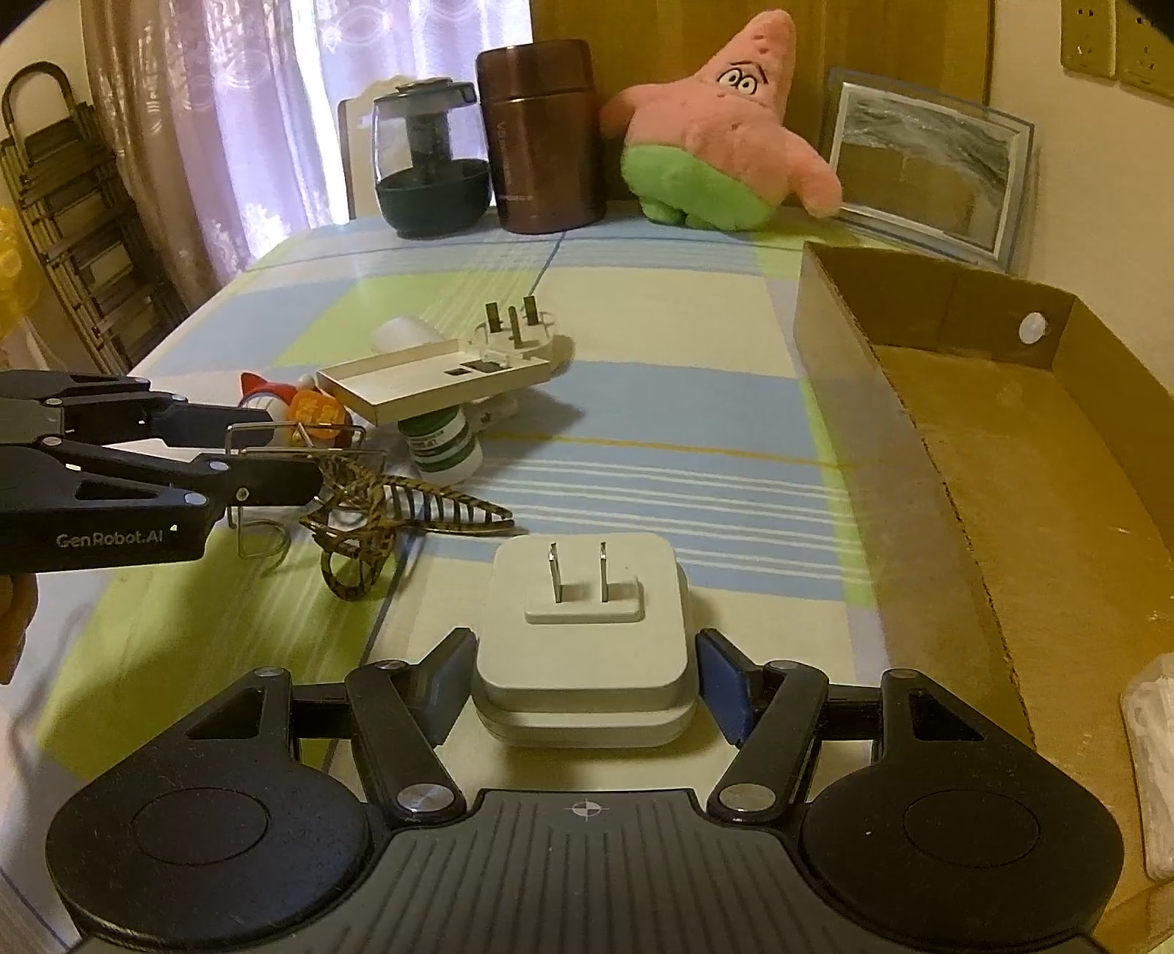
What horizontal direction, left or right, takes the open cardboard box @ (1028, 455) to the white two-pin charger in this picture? left
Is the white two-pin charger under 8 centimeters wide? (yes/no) yes
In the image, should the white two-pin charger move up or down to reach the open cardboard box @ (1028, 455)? up
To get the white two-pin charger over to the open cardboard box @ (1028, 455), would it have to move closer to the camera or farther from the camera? farther
